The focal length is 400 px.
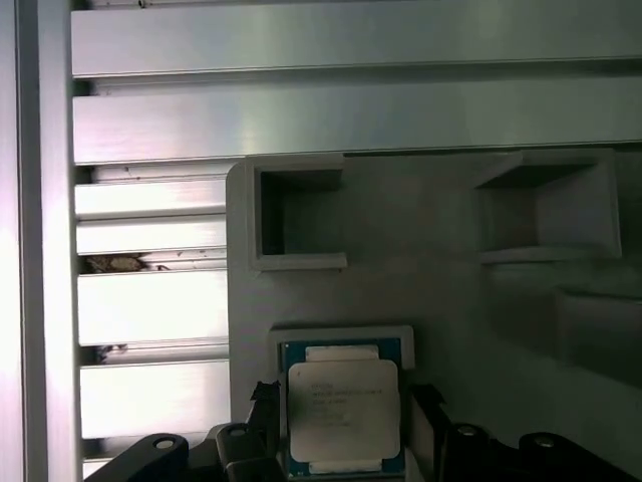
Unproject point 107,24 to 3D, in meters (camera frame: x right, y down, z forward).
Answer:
(-0.097, -0.100, 0.178)

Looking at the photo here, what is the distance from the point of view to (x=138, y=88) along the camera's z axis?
179 mm

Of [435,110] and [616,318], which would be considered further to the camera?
[435,110]

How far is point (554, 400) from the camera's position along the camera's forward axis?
17.0cm

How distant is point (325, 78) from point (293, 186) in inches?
2.32

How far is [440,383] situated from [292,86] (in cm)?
14.6

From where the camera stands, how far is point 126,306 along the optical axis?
6.82 inches

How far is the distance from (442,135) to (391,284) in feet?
0.236

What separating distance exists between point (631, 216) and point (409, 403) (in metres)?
0.132

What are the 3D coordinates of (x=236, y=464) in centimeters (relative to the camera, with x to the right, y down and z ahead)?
(-1.9, 4.8, 8.7)

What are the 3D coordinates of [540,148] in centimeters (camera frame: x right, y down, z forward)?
(10.1, -4.5, 18.1)

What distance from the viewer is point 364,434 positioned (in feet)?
0.501

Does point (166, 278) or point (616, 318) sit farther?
point (166, 278)

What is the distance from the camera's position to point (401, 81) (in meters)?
0.182

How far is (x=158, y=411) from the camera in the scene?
6.76 inches

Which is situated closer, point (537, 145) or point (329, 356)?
point (329, 356)

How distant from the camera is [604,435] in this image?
0.171 m

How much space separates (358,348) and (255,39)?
0.471 feet

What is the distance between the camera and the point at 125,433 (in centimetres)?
17.1

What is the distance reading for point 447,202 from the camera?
0.565 feet

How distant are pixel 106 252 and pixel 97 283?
14 mm
